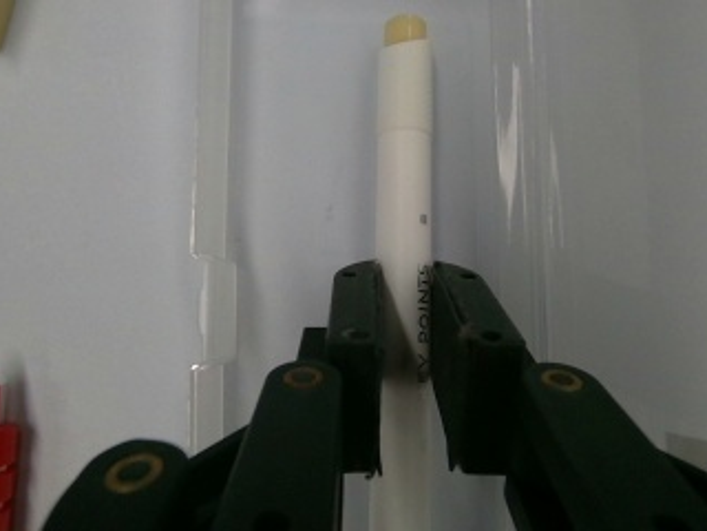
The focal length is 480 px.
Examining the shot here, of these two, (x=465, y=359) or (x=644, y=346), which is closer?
(x=465, y=359)

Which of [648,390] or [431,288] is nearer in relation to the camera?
[431,288]

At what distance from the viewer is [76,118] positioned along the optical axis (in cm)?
11.6

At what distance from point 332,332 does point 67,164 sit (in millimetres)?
86

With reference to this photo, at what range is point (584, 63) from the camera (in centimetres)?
12.3

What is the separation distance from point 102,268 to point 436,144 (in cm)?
8.6

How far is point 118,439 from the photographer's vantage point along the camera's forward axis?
11.1 centimetres

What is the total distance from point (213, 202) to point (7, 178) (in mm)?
49

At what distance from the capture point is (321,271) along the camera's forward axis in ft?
0.380

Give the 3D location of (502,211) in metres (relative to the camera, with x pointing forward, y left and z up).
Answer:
(0.119, -0.037, 0.013)

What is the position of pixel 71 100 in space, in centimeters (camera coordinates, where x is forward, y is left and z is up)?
(11.6, 6.9, 4.0)

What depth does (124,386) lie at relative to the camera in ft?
0.368

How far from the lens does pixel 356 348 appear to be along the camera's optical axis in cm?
6.8

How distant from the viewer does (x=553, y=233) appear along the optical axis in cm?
11.9

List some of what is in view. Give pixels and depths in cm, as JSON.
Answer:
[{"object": "white pen", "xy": [407, 167], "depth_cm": 8.7}]

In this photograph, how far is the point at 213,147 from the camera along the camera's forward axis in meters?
0.117

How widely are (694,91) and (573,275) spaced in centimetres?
5.9

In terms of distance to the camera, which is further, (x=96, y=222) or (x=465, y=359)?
(x=96, y=222)
